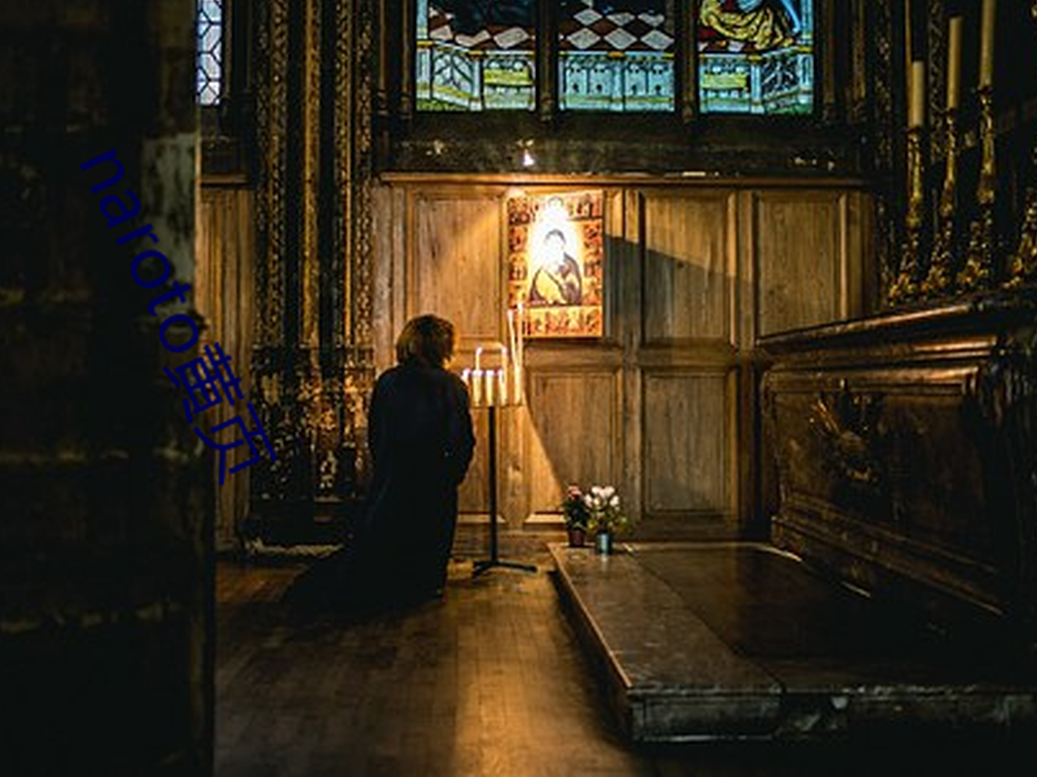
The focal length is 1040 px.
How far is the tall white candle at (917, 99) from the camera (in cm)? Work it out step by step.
Opposite edges: (917, 59), (916, 129)
True span ≈ 33.4 cm
Apparent span = √((917 - 916)² + (129 - 59)²) = 70 px
Depth = focal length · true span / apparent span = 1040 · 33.4 / 70 = 496.2 cm
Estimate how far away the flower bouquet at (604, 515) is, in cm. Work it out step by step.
Opposite edges: (602, 485), (609, 553)
True span ≈ 37.6 cm
Apparent span = √((609 - 602)² + (553 - 485)²) = 68 px
Depth = focal length · true span / apparent span = 1040 · 37.6 / 68 = 575.1 cm
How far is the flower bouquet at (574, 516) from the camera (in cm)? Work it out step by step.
Opposite edges: (571, 485), (583, 546)
True span ≈ 34.2 cm
Apparent span = √((583 - 571)² + (546 - 485)²) = 62 px
Depth = focal length · true span / apparent span = 1040 · 34.2 / 62 = 573.7 cm
